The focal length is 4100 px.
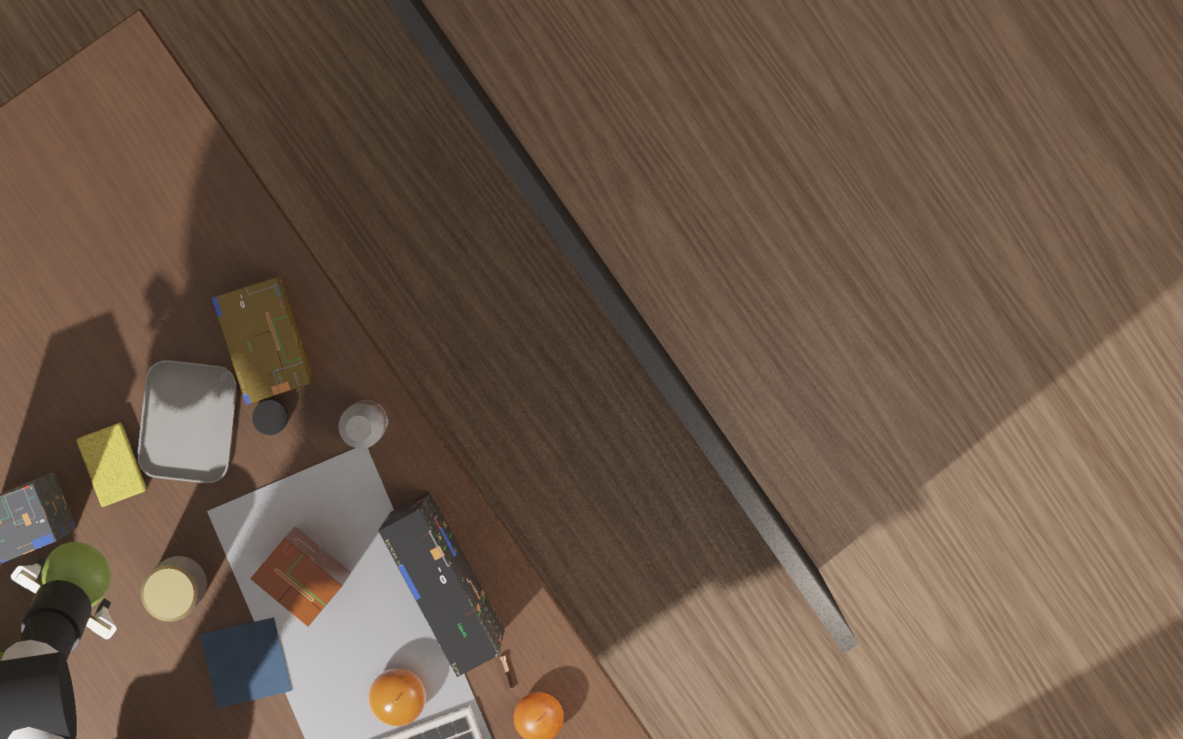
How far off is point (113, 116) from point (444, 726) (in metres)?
0.823

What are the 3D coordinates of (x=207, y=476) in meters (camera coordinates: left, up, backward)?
(0.456, -0.127, -4.875)

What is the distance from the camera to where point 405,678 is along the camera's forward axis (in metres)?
4.834

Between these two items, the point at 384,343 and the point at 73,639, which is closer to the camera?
the point at 73,639

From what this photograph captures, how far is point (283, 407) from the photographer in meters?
4.852

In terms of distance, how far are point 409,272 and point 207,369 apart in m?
0.702

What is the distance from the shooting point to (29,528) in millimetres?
4700

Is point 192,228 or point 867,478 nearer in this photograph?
point 192,228

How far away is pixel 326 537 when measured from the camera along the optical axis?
487.8 centimetres

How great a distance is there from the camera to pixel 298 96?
5.516 m

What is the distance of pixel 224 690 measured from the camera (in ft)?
16.022

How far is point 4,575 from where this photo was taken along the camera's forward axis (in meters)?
4.885

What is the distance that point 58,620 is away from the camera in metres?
4.526

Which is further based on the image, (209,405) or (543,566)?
(543,566)

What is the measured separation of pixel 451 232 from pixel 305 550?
0.876m

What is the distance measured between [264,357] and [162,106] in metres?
0.327

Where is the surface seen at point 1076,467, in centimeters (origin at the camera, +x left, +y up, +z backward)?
(-65.4, -13.3, -553.4)

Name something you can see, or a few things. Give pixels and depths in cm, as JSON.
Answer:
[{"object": "bottle", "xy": [362, 424], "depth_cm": 473.8}]
